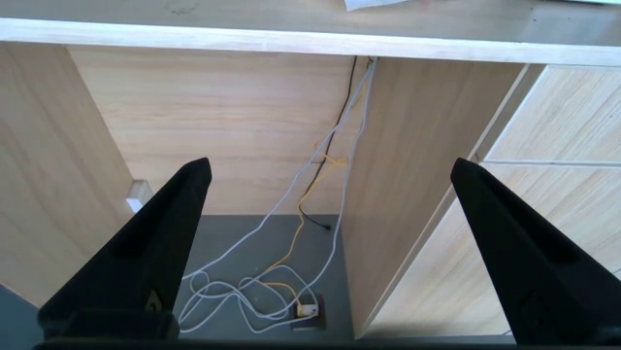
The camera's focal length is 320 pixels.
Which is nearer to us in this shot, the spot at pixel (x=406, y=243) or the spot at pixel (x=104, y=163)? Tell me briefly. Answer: The spot at pixel (x=406, y=243), by the look of it.
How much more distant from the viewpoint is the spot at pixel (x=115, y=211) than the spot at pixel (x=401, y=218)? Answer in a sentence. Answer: It's 33.1 cm farther away.
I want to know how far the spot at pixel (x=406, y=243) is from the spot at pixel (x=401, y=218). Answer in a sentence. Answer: My estimate is 5.1 cm.
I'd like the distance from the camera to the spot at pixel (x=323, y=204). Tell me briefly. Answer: Around 122.3 cm.
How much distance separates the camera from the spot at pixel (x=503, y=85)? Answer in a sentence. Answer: It's 34.9 cm away.
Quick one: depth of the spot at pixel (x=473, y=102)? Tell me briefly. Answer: Approximately 40.4 cm.
